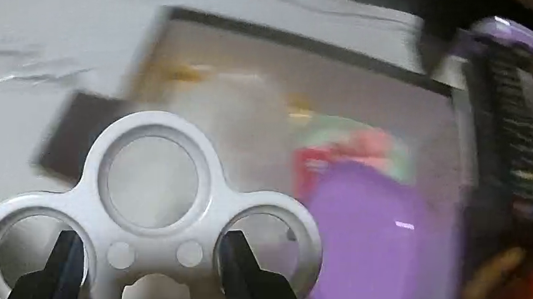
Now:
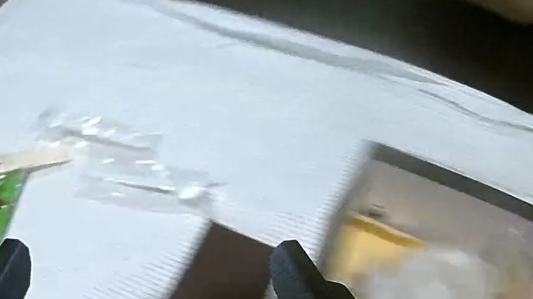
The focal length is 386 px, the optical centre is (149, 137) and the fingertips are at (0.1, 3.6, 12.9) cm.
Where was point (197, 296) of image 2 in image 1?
[64, 142]
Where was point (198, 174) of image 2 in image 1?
[73, 64]
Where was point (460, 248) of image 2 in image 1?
[257, 74]
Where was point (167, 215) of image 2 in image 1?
[50, 95]
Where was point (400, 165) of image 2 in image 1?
[200, 22]
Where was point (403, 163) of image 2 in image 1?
[203, 20]
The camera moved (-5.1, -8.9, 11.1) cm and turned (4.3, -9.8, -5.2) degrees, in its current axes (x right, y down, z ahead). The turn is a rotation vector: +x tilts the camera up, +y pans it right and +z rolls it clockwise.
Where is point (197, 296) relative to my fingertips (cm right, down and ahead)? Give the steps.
Match in image 1: (64, 142)
Lens distortion: too large to triangulate
Depth ≈ 26.8 cm
Right of the camera ≈ 3.6 cm
Down from the camera ≈ 11.9 cm
From the fingertips = (right, down, depth) - fingertips = (3.6, 11.9, 26.8) - (0.1, 3.6, 12.9) = (3.5, 8.3, 13.9) cm
Between the fingers? no
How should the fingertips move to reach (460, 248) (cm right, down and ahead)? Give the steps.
Match in image 1: (257, 74)
Lens distortion: too large to triangulate
Depth ≈ 17.0 cm
Right of the camera ≈ 18.8 cm
Down from the camera ≈ 6.7 cm
From the fingertips = (right, down, depth) - fingertips = (18.8, 6.7, 17.0) - (0.1, 3.6, 12.9) = (18.7, 3.1, 4.1) cm
Between the fingers? no
